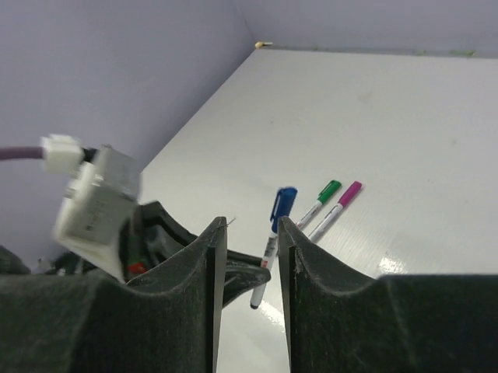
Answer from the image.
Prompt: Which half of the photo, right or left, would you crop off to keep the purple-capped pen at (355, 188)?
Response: left

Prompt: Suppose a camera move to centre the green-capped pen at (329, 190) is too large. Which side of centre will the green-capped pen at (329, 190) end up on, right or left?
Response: left

